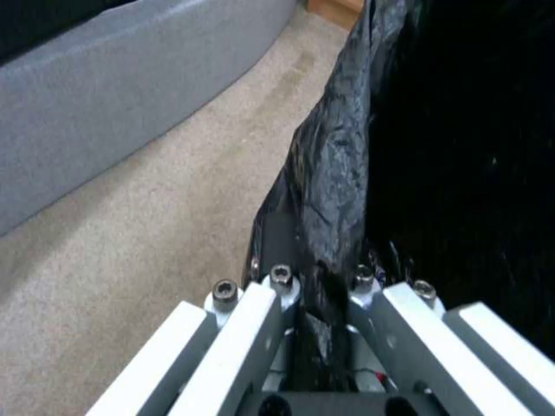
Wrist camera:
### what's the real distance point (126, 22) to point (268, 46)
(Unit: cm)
42.3 cm or so.

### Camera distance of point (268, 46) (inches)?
Point (268, 46) sits about 30.2 in away.

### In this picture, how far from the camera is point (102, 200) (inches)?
It's 18.5 in away.

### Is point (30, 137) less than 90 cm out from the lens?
Yes.

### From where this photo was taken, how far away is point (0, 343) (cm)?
It's about 34.8 cm away.

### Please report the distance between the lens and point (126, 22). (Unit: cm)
The depth is 41.5 cm.

